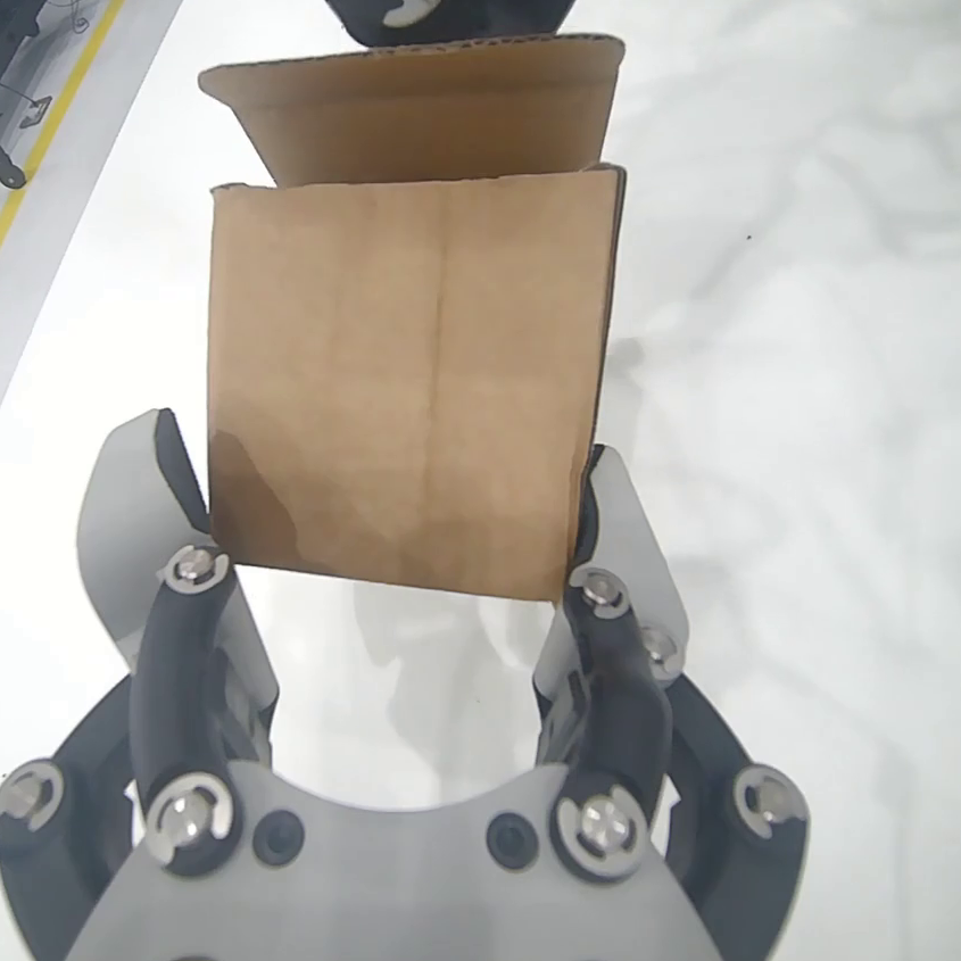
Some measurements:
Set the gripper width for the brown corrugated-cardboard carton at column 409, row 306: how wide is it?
8.5 cm
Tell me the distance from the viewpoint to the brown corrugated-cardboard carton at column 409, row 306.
11.3 cm
